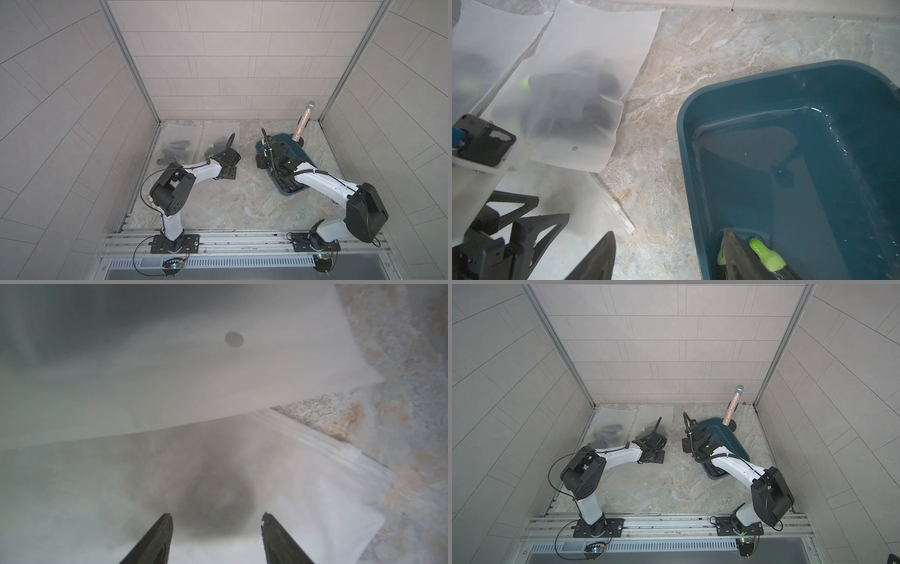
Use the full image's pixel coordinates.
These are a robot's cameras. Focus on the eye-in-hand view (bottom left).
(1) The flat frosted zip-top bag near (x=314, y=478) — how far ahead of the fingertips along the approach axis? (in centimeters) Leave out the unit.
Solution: 1.7
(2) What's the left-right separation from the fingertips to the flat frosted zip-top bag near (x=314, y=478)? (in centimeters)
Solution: 6.4 to the right
